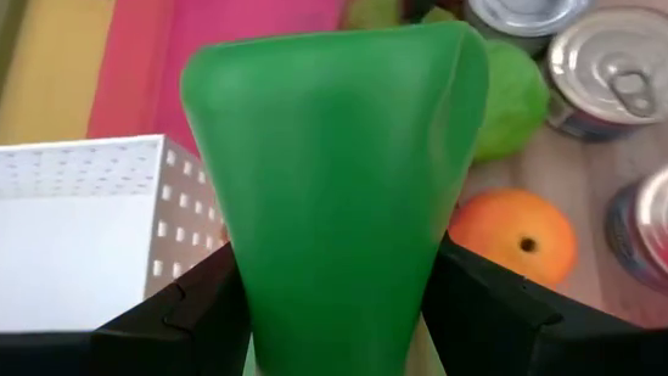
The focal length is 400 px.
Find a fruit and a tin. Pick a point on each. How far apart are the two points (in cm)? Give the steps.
Fruit: at (507, 225), depth ≈ 21.1 cm
Tin: at (613, 74), depth ≈ 25.0 cm
Difference in the image plane ≈ 12.8 cm
Depth difference = 25.0 − 21.1 = 3.9 cm
Total distance = √(difference in the image plane² + depth difference²) = √(12.8² + 3.9²) = 13.4 cm
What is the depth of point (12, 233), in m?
0.356
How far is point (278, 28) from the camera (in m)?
0.364
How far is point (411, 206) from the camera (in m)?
0.067
